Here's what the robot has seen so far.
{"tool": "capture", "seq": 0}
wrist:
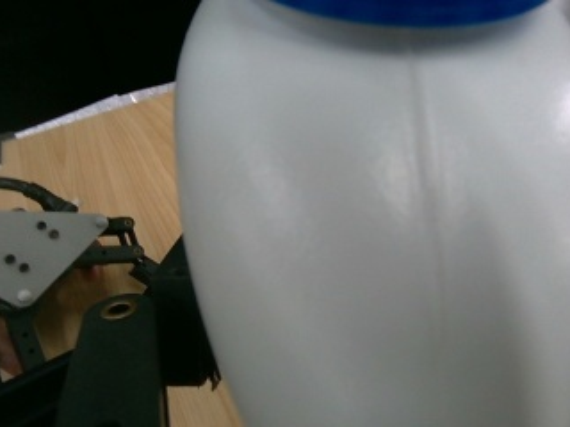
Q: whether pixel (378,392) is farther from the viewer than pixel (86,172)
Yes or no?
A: No.
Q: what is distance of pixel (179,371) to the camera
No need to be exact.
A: 8 centimeters.
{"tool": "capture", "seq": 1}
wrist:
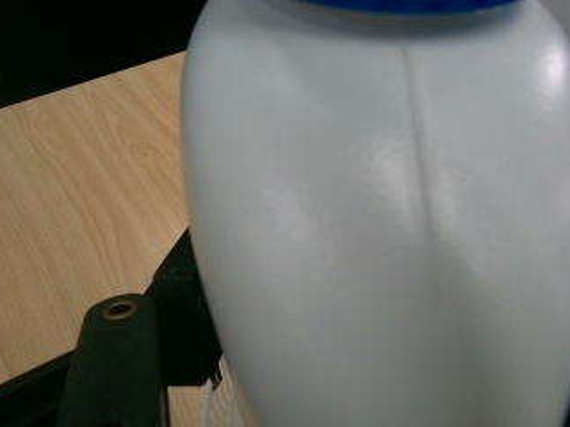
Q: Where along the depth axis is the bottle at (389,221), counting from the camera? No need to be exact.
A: 6 centimeters.
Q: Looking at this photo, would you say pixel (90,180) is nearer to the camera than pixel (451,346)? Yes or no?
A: No.
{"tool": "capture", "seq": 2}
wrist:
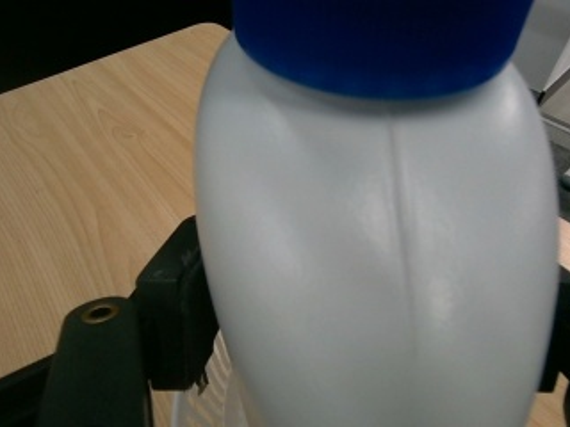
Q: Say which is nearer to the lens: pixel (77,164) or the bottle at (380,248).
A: The bottle at (380,248).
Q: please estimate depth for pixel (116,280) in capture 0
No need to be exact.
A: 33 centimeters.
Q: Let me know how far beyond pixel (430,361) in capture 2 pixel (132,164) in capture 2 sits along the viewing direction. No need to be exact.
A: 30 centimeters.
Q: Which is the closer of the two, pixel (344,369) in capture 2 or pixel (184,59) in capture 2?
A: Pixel (344,369) in capture 2.
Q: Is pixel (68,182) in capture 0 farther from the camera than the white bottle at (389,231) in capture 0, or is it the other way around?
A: Pixel (68,182) in capture 0.
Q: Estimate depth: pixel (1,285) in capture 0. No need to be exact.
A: 19 centimeters.
